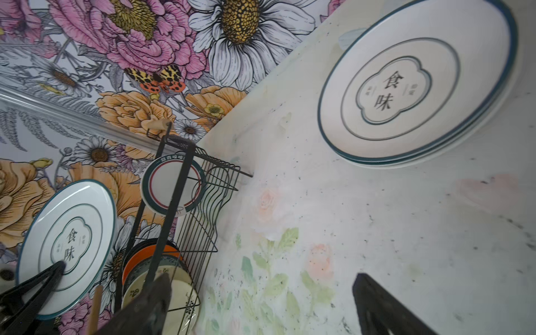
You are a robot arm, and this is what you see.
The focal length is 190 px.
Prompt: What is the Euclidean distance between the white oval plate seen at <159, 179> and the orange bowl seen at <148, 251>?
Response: 189 millimetres

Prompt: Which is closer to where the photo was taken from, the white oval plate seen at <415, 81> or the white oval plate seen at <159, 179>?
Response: The white oval plate seen at <415, 81>

